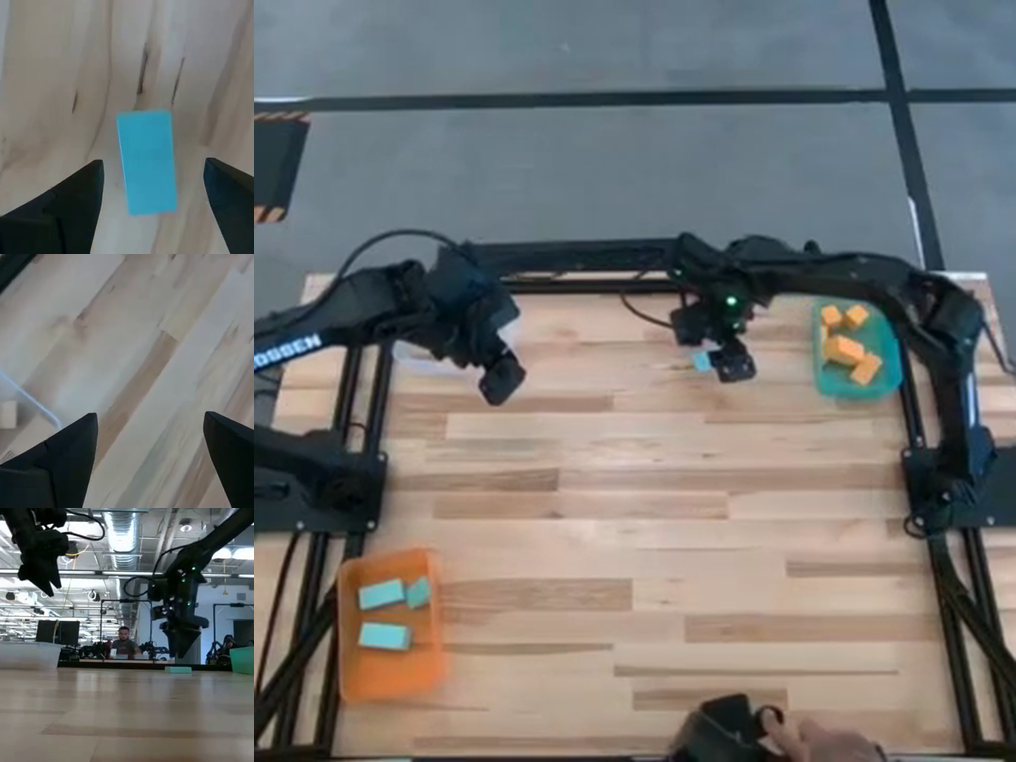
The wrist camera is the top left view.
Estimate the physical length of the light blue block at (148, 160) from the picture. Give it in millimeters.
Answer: 64 millimeters
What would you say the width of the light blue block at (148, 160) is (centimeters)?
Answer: 3 centimeters
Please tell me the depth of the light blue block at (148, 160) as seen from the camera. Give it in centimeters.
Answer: 14 centimeters
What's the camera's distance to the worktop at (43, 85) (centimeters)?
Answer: 14 centimeters
